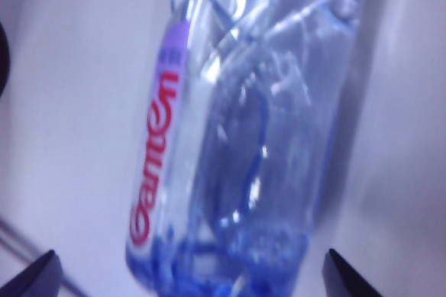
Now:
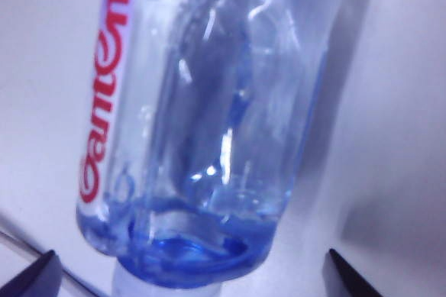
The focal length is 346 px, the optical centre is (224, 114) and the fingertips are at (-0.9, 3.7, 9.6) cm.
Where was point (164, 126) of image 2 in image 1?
[204, 179]
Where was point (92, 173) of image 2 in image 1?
[143, 220]
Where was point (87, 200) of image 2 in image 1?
[137, 244]
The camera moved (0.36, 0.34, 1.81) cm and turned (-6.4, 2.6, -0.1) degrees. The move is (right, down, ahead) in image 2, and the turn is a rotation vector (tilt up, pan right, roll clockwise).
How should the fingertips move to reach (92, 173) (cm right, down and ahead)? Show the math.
Same point in image 1: (143, 220)
Lens distortion: small
With the camera's turn undone = (143, 220) rotated by (6.4, -2.6, 0.1) degrees = (129, 180)
Shift in x = 129 - 92 = 37 px
Pixels from centre = 129 - 224 = -95 px
Depth = (focal length × move right - pixels from centre × move ahead) / shift = (346 × 0.36 - (-95) × 1.81) / 37 = (124.56 - (-171.95)) / 37 = 296.51 / 37 = 8.0 cm
Right of the camera = (x - centre x) × depth / focal length = (92 - 224) × 8.0 / 346 = -3.1 cm
Down from the camera = (y - centre y) × depth / focal length = (173 - 114) × 8.0 / 346 = 1.4 cm
Offset = (right, down, depth) - fingertips = (-3.1, 1.4, 8.0) - (-0.9, 3.7, 9.6) = (-2.2, -2.3, -1.6) cm
Would the fingertips close on that exact spot? no
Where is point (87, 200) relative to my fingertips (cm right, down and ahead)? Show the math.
Same point in image 1: (137, 244)
Lens distortion: small
With the camera's turn undone = (137, 244) rotated by (6.4, -2.6, 0.1) degrees = (123, 203)
Shift in x = 123 - 87 = 36 px
Pixels from centre = 123 - 224 = -101 px
Depth = (focal length × move right - pixels from centre × move ahead) / shift = (346 × 0.36 - (-101) × 1.81) / 36 = (124.56 - (-182.81)) / 36 = 307.37 / 36 = 8.5 cm
Right of the camera = (x - centre x) × depth / focal length = (87 - 224) × 8.5 / 346 = -3.4 cm
Down from the camera = (y - centre y) × depth / focal length = (200 - 114) × 8.5 / 346 = 2.1 cm
Offset = (right, down, depth) - fingertips = (-3.4, 2.1, 8.5) - (-0.9, 3.7, 9.6) = (-2.5, -1.6, -1.1) cm
Would the fingertips close on that exact spot? no
